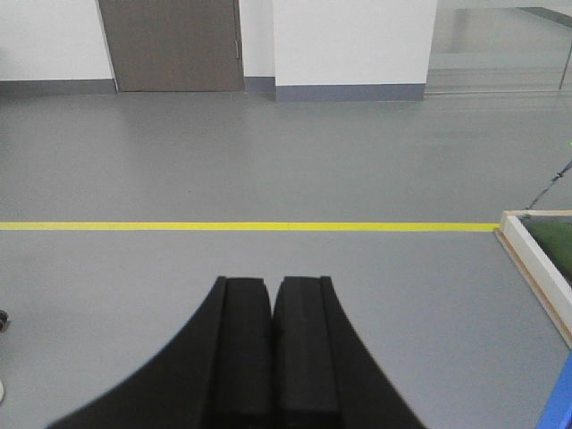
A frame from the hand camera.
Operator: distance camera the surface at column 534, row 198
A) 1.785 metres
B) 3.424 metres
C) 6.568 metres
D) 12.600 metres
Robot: A) 1.785 metres
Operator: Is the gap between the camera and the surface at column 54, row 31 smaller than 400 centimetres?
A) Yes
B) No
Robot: A) Yes
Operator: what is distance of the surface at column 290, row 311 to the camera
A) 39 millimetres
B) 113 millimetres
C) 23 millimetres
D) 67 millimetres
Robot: B) 113 millimetres
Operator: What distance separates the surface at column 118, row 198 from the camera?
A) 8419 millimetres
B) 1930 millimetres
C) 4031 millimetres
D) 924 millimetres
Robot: B) 1930 millimetres
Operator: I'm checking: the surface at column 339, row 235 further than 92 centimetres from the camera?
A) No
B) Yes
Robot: B) Yes
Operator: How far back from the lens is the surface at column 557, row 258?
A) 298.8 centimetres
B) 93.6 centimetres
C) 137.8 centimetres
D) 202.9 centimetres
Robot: C) 137.8 centimetres
